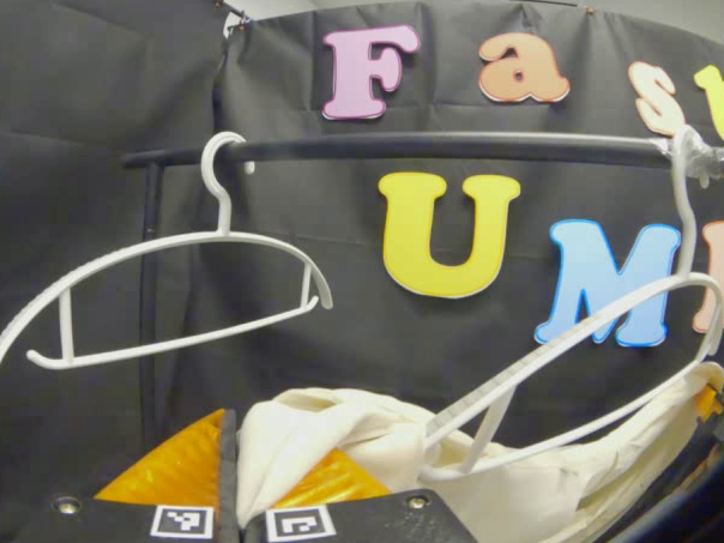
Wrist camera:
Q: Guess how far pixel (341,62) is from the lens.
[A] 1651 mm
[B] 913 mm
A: [B]
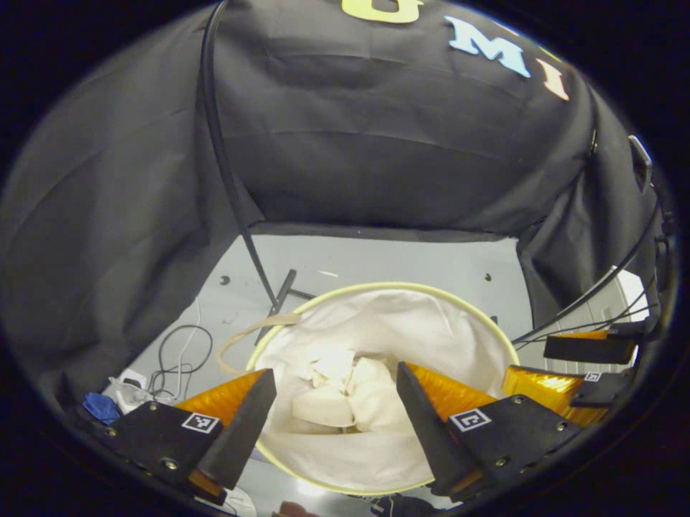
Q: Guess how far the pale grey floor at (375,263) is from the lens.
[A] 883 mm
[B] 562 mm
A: [A]
